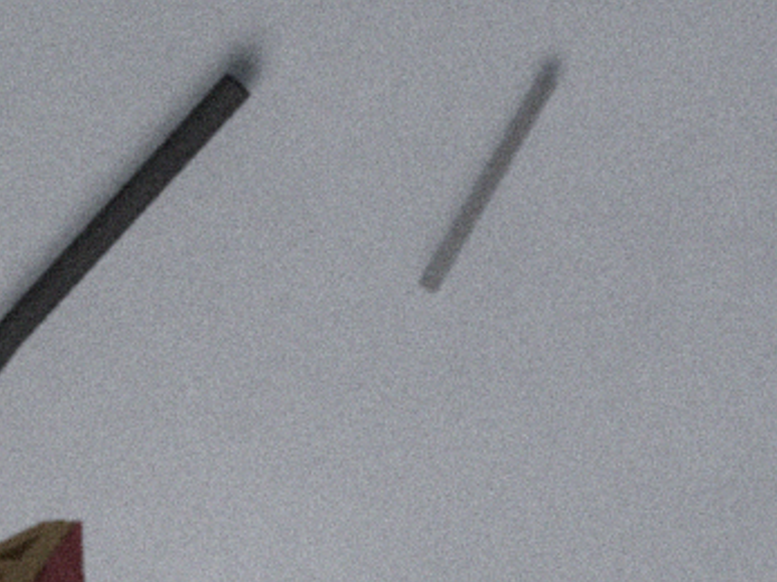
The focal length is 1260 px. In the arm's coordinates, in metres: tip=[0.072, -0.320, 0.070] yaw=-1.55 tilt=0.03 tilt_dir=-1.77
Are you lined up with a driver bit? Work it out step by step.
Driver bit: pixel (487, 184)
Going straight down, the gripper lands at: (435, 342)
Error right in the image ≈ 0.011 m
Error up in the image ≈ 0.033 m
Image right, in the arm's axes = (cos(yaw), sin(yaw)) = (cos(-1.55), sin(-1.55)) = (0.021, -1.000)
Image up, in the arm's axes = (-sin(yaw), cos(yaw)) = (1.000, 0.021)
Move = error right × image right + error up × image up = 0.011 × (0.021, -1.000) + 0.033 × (1.000, 0.021) = (0.033, -0.010) m
Goal = tip + move = (0.072, -0.320) + (0.033, -0.010) = (0.105, -0.330) m
Length of the move = √(0.033² + (-0.010)²) = 0.034 m
Lined up (within 0.02 m)? 0.034 ≥ 0.02, so no
